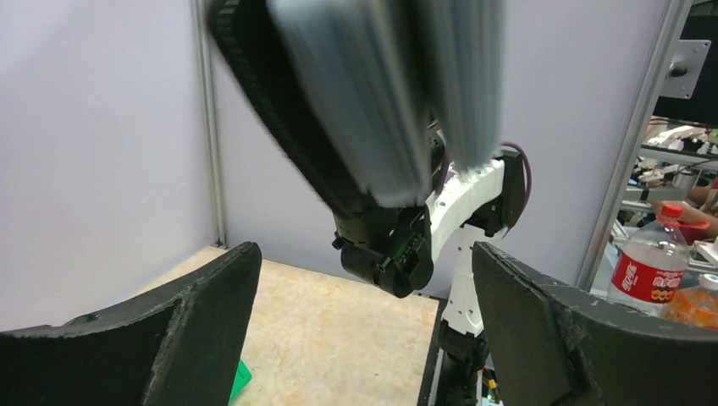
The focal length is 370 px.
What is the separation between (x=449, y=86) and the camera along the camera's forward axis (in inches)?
4.31

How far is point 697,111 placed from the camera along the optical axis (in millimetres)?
770

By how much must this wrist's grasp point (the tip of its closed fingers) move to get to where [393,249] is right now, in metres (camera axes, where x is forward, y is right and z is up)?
(0.165, 0.024, -0.021)

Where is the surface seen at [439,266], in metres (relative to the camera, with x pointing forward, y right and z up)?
(0.974, 0.197, -0.168)

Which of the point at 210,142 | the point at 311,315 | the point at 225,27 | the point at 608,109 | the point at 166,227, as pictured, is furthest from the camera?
the point at 210,142

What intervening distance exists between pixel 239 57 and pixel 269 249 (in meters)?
1.10

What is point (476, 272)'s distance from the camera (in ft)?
0.47

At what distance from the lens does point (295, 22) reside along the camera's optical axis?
0.09 m

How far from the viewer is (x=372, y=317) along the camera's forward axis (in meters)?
0.85

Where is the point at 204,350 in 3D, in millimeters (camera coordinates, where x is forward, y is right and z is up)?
(99, -44, -40)

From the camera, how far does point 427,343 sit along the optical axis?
0.79 meters

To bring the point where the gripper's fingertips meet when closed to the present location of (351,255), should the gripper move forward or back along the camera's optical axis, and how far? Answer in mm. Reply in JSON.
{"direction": "forward", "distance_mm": 189}

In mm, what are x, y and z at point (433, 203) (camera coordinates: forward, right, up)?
(392, 74, 0)

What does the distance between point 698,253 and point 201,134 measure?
1618mm

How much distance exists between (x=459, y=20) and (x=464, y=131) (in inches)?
1.65

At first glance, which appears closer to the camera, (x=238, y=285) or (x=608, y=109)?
(x=238, y=285)

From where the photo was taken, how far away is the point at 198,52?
0.96 metres

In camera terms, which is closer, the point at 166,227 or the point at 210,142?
the point at 166,227

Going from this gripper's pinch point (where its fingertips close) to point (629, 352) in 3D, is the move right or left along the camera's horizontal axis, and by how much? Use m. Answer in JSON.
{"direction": "right", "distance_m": 0.044}

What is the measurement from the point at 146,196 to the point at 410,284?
80.1 cm

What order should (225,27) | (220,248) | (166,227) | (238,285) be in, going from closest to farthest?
(225,27) → (238,285) → (166,227) → (220,248)

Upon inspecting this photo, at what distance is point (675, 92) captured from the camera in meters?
0.79

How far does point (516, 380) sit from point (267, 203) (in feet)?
3.40

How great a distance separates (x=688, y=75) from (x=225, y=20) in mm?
1011

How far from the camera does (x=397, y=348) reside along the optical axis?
766 mm

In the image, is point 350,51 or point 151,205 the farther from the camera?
point 151,205

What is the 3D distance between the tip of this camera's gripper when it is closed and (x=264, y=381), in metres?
0.63
